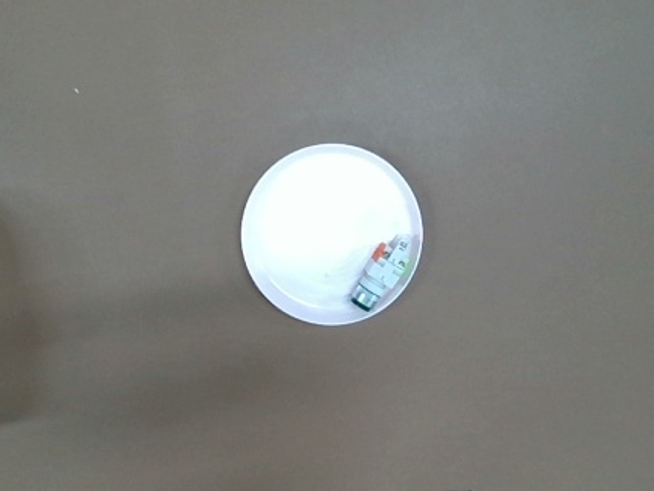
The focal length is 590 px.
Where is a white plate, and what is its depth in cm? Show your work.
Position in the image: (329, 202)
Endpoints: (332, 144), (332, 325)
Span in pixels = 325 - 144 = 181 px
Real span ~ 18.4 cm
Depth = focal length * real span / span in pixels = 590 * 18.4 / 181 = 60.0 cm
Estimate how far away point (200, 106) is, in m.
0.600
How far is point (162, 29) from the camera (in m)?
0.587
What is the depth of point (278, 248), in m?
0.619
